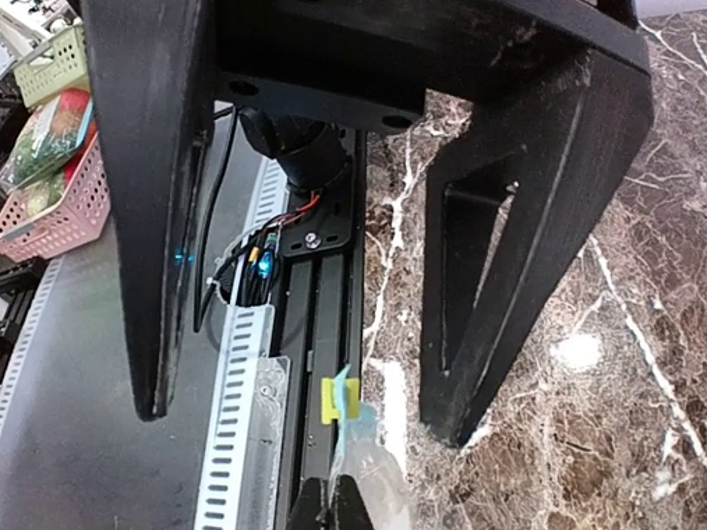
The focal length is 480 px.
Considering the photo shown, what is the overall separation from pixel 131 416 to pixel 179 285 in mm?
390

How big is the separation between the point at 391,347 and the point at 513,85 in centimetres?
27.5

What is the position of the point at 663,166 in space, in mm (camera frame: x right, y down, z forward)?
(260, -80, 338)

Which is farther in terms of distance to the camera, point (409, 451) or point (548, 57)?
point (409, 451)

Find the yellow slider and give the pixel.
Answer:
(350,396)

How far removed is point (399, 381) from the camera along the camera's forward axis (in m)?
0.328

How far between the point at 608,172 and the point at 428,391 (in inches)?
2.24

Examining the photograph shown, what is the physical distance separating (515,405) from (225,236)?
0.333 m

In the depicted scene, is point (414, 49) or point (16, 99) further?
point (16, 99)

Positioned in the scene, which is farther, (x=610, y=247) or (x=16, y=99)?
(x=16, y=99)

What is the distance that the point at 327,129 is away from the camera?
0.425 m

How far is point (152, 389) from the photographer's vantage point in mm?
74

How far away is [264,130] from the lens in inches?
15.28

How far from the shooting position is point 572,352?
0.292 meters

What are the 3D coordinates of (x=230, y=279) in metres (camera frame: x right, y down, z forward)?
(-0.117, 0.014, 0.448)

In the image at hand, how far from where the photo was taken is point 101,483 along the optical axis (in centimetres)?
36.0

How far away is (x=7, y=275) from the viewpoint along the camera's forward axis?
0.611m

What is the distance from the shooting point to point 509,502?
0.831 ft
